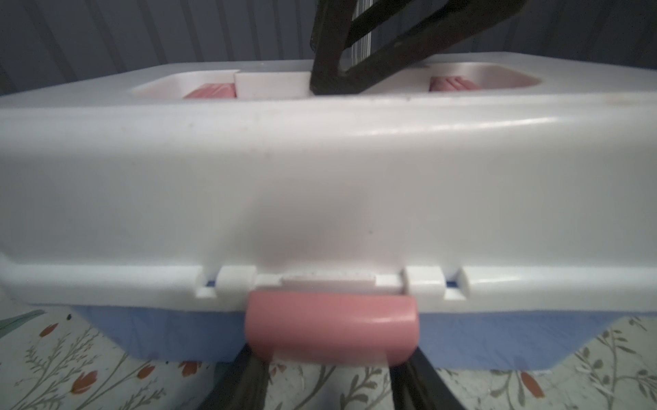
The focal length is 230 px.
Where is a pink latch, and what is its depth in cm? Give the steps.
Position in the image: (304, 326)
Edge pixels: (245, 325), (419, 331)
Size in pixels = sqrt((419 - 245)^2 + (331 - 325)^2) = 174 px
Real size ≈ 4.9 cm
Distance = focal length * real size / size in pixels = 230 * 4.9 / 174 = 6.5 cm
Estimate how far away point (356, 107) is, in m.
0.061
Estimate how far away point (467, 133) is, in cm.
5.8
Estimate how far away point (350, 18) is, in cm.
8.6
